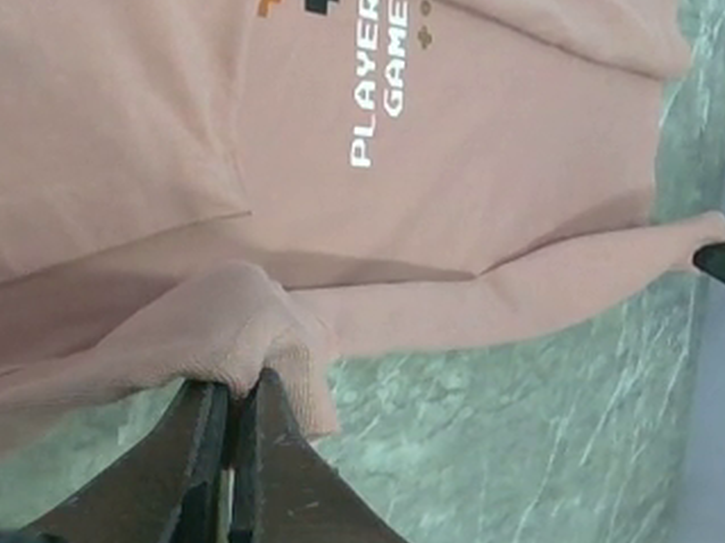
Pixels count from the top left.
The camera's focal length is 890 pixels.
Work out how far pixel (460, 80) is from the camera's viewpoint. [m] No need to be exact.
0.46 metres
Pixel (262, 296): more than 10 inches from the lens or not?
no
